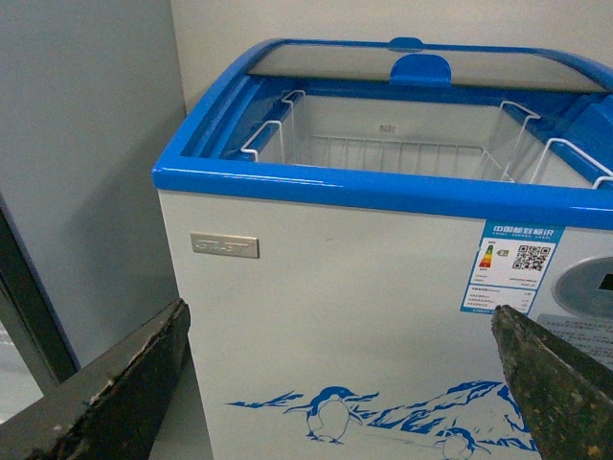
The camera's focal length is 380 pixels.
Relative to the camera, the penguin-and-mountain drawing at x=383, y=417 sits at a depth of 49.2 centimetres.
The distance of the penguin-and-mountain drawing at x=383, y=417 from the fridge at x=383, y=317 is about 17.5 centimetres.
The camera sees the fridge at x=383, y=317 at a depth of 40.1 centimetres.
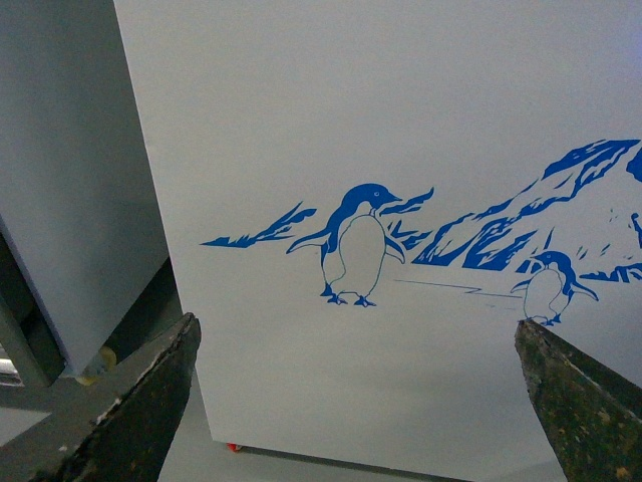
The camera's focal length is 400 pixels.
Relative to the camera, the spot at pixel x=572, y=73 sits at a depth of 26.1 centimetres.
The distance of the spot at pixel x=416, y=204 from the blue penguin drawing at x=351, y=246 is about 6.9 centimetres.
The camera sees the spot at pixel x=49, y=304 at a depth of 54.7 centimetres.
